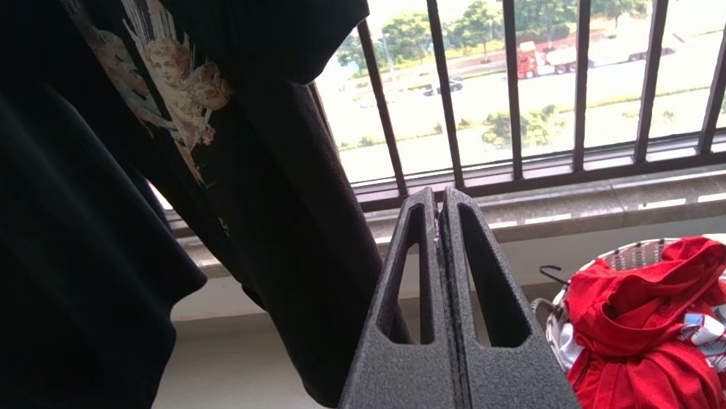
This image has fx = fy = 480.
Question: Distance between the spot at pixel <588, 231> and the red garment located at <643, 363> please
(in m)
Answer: roughly 0.429 m

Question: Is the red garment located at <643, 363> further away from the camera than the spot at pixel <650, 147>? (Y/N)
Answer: N.

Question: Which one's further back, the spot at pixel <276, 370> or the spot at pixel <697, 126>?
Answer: Probably the spot at pixel <276, 370>.

